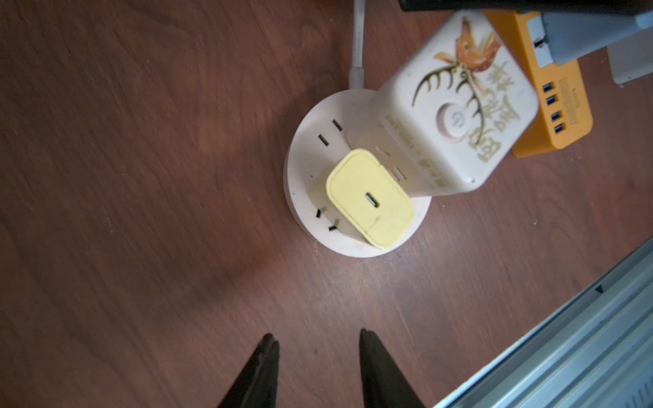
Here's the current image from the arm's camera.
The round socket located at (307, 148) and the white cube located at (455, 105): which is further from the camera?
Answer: round socket
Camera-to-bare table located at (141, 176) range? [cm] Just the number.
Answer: 14.4
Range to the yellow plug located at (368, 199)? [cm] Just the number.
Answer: 10.7
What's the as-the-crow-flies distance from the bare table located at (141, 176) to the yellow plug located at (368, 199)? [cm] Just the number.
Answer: 14.2
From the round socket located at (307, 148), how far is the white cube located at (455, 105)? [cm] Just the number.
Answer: 8.1
